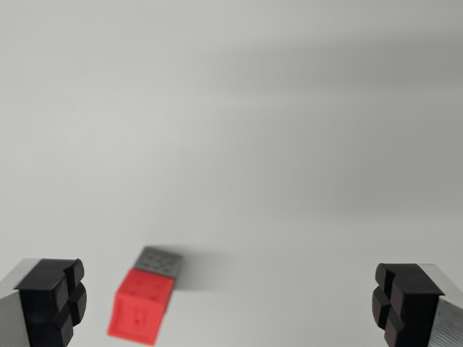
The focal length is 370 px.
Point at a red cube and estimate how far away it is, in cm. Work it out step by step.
Location: (141, 306)
Endpoints: (119, 286), (168, 303)
Size in the image = √((168 − 119)² + (303 − 286)²) = 52 px
Physical size ≈ 5.7 cm
Depth = focal length × physical size ÷ size in the image = 370 × 5.7 ÷ 52 = 40.6 cm
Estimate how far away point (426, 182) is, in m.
0.464
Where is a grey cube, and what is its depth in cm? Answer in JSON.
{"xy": [160, 261], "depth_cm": 47.1}
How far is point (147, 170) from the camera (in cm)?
46.6
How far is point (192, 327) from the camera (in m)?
0.523
